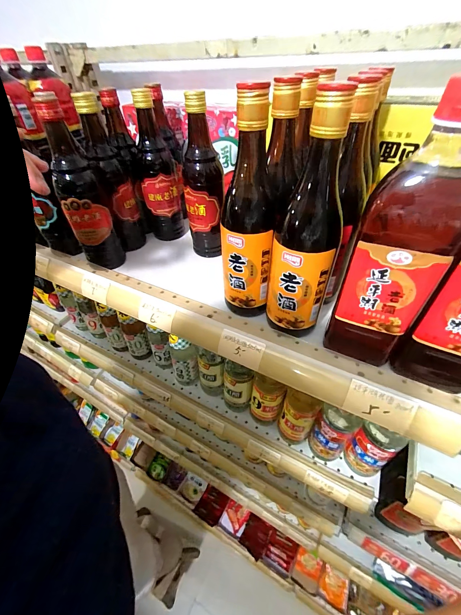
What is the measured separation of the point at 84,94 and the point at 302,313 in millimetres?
426

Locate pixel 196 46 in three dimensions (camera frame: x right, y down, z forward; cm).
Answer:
(-6.2, -46.9, 47.6)

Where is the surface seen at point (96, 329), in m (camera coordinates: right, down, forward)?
(-0.373, 0.061, 0.737)

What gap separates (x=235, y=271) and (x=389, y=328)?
0.179 meters

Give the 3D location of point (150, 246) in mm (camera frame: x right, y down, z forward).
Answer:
(-162, -123, 534)

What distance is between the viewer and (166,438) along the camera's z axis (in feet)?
3.789

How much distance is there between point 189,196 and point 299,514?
2.692 feet

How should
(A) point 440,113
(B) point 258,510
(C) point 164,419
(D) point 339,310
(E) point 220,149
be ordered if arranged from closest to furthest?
(A) point 440,113 → (D) point 339,310 → (E) point 220,149 → (C) point 164,419 → (B) point 258,510

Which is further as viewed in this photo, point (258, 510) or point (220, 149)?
point (258, 510)

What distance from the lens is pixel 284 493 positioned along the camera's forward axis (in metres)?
0.725

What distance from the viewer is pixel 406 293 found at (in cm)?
24.1

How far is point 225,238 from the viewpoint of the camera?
305 millimetres

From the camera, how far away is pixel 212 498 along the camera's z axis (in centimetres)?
125.4

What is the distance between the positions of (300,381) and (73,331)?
72.1 cm

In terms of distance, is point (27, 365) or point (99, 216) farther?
point (99, 216)

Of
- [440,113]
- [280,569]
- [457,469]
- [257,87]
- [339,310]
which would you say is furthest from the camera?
[280,569]

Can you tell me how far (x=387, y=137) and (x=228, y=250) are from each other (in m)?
0.327

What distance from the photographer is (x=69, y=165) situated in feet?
1.197

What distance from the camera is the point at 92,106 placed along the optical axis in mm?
378

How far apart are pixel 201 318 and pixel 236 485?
36.47 inches

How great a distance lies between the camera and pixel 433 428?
277 millimetres

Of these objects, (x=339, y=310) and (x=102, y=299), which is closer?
(x=339, y=310)

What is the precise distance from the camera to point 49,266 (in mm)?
503
